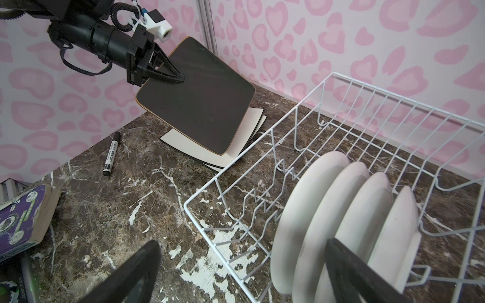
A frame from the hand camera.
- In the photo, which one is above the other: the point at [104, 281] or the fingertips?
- In the photo, the fingertips are above the point at [104, 281].
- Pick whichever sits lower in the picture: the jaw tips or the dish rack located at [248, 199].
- The jaw tips are lower in the picture.
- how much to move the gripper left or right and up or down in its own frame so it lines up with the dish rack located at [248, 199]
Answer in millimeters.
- The in-plane displacement from the gripper axis to the dish rack located at [248, 199] amounts to 20 mm to the right and 165 mm down.
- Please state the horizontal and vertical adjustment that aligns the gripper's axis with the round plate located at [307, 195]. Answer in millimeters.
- Move the gripper 71 mm to the right and 30 mm down.
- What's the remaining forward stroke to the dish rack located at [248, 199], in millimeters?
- The dish rack located at [248, 199]: 226 mm.
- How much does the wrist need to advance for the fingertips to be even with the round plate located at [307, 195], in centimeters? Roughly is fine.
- Around 8 cm forward.
